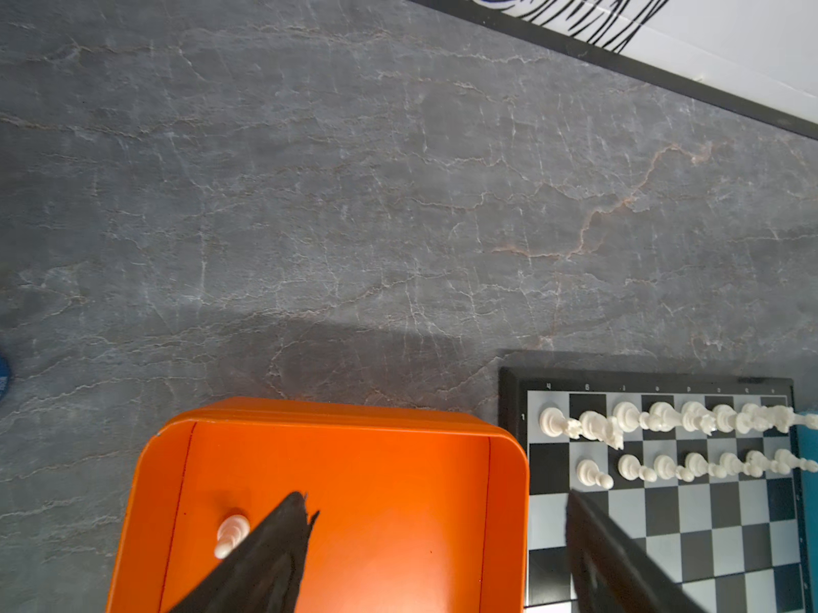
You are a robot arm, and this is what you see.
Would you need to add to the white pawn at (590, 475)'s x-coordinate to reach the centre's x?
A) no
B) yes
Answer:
A)
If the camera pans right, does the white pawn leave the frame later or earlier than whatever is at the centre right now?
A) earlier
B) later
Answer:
B)
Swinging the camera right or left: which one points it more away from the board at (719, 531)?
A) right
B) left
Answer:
B)
